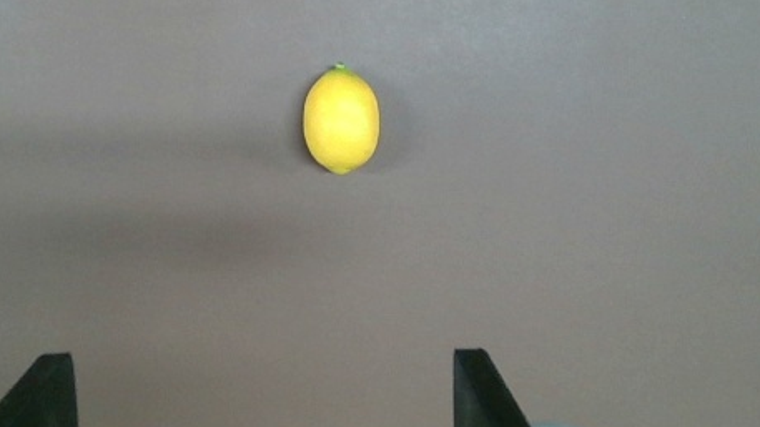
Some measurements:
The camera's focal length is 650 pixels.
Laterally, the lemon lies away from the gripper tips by 1.6 in right.
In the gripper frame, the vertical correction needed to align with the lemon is 1.4 in up.
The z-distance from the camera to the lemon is 20.4 in.
